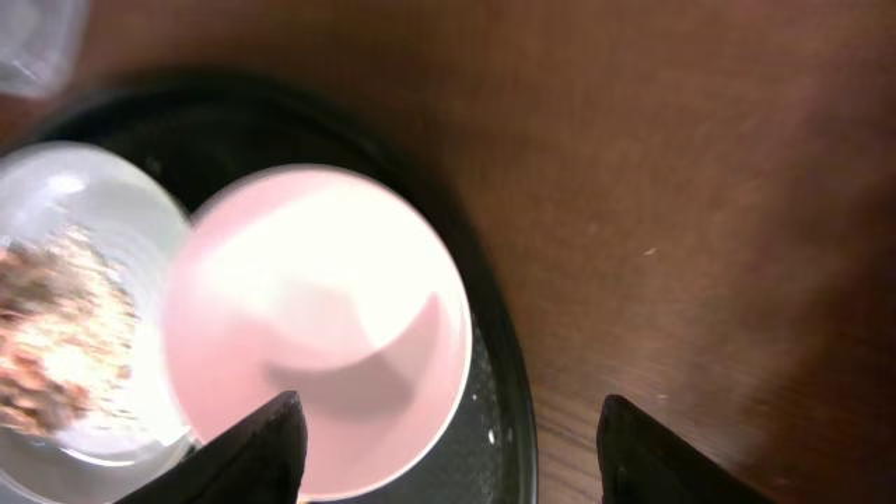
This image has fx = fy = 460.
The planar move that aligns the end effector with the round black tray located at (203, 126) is 12.6 cm left and 3.2 cm up.
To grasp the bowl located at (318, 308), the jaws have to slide left.
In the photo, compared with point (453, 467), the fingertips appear higher.
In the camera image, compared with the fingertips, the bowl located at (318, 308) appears higher.
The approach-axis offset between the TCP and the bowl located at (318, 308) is 11.2 cm.
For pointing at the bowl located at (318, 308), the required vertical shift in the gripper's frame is down.
